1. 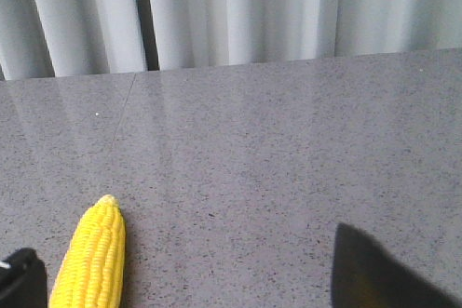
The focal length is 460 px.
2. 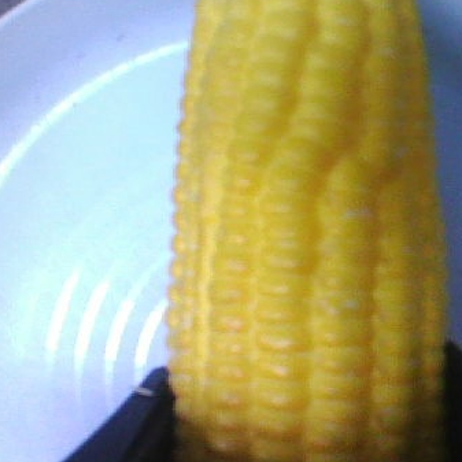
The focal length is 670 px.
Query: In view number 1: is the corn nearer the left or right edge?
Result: left
